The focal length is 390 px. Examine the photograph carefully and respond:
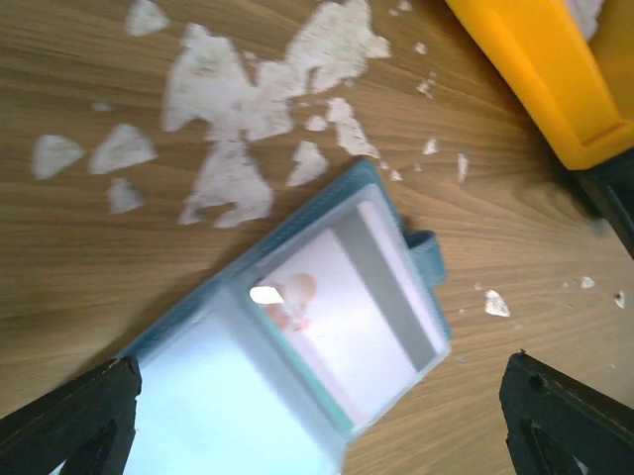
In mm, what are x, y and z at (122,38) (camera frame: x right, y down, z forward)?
(-55, -58, 109)

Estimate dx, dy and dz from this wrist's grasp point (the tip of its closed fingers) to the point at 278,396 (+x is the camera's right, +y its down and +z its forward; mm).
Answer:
(-14, 22, 46)

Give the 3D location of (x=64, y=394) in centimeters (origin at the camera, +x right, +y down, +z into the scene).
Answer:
(-4.8, 2.9, 7.3)

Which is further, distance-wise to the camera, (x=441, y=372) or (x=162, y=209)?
(x=441, y=372)

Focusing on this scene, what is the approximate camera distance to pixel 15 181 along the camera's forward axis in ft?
0.331

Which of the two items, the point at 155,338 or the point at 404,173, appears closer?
the point at 155,338

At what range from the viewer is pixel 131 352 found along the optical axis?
0.117 metres

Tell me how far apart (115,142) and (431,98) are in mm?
131

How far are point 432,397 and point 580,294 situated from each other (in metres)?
0.155

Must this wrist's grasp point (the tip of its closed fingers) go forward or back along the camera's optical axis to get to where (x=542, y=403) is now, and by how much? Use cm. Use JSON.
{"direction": "back", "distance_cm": 1.8}

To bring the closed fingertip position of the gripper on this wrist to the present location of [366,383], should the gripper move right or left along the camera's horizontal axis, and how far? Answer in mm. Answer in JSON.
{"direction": "right", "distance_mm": 20}

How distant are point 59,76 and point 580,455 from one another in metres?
0.145

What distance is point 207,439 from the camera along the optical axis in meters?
0.127

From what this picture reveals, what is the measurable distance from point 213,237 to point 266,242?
0.019 meters

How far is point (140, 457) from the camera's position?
11.5 centimetres

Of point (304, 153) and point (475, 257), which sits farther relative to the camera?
point (475, 257)

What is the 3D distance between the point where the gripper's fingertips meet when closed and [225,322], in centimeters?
4.4

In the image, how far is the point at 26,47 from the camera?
9.8 cm

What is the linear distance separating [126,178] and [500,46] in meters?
0.144

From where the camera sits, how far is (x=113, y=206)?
0.114m

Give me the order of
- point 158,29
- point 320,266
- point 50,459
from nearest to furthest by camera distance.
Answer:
1. point 50,459
2. point 158,29
3. point 320,266

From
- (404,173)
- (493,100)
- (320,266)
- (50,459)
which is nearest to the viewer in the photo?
(50,459)

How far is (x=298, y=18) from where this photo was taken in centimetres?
13.5

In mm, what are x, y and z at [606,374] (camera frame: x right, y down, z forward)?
(248, 113, 327)

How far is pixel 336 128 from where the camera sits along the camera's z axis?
0.492ft

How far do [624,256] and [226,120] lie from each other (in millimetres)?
338

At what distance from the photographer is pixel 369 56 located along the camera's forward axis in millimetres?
153
